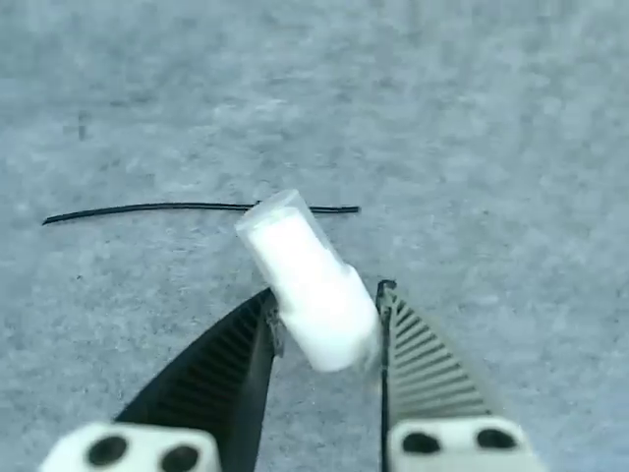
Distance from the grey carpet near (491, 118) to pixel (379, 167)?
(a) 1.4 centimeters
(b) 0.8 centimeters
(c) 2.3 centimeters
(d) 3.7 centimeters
(d)
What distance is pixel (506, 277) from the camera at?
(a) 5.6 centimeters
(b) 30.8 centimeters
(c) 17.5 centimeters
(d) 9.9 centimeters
(c)
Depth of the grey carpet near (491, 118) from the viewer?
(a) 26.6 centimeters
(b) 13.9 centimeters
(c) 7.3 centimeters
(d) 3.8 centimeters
(b)
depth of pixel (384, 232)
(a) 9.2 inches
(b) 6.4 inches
(b)
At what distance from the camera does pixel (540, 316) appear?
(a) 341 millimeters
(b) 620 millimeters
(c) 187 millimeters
(c)
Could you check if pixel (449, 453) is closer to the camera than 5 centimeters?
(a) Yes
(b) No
(b)
